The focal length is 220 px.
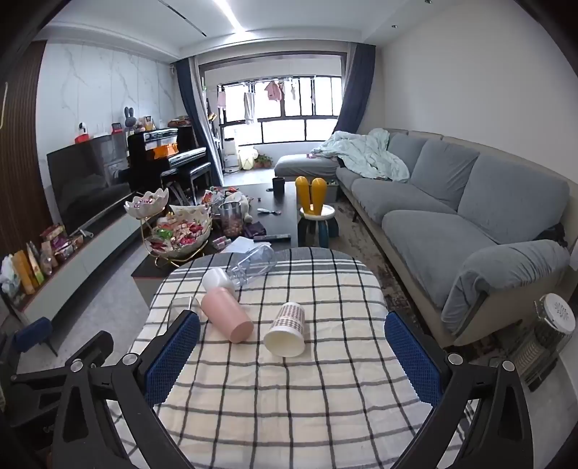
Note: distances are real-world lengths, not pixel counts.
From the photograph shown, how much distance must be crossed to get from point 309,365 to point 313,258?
33.6 centimetres

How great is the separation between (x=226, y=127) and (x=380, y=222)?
13.963 feet

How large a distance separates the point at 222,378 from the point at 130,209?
0.672 meters

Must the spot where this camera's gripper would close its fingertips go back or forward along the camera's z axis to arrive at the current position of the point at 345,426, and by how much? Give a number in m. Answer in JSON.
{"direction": "forward", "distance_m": 0.119}

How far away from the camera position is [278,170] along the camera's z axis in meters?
2.553

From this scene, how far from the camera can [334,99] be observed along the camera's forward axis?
386.9 centimetres

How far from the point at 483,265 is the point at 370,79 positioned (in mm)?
3394

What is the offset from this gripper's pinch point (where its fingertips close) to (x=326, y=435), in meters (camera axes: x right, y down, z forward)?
(0.049, 0.240, 0.110)

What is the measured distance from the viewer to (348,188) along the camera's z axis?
76.50 inches

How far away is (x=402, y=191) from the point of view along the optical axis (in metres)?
1.477

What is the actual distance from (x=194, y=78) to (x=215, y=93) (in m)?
1.054

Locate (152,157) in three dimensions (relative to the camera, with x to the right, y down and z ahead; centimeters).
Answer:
(-158.7, -104.5, 202.1)

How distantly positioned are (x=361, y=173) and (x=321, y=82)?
3.280m

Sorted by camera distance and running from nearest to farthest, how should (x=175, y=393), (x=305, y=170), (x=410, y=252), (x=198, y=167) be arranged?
1. (x=175, y=393)
2. (x=410, y=252)
3. (x=305, y=170)
4. (x=198, y=167)

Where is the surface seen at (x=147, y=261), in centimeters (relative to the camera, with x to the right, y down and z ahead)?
(-63.0, 5.7, 82.3)

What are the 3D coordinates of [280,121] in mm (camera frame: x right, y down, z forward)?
(-245, -2724, 4223)

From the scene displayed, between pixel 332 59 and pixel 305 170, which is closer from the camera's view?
pixel 305 170

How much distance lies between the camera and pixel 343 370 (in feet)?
1.118

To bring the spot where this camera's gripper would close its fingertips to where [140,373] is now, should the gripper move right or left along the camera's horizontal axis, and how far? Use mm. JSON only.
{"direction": "left", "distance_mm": 57}

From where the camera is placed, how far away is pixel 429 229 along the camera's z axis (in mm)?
931

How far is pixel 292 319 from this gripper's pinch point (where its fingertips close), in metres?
0.269

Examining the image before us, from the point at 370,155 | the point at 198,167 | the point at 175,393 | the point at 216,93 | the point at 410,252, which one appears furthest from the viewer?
the point at 216,93

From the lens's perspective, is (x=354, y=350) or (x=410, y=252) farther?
(x=410, y=252)

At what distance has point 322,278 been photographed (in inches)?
22.21

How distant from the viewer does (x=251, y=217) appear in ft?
3.529

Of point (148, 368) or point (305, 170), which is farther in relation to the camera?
point (305, 170)

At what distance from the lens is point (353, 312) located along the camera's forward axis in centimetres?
45.8
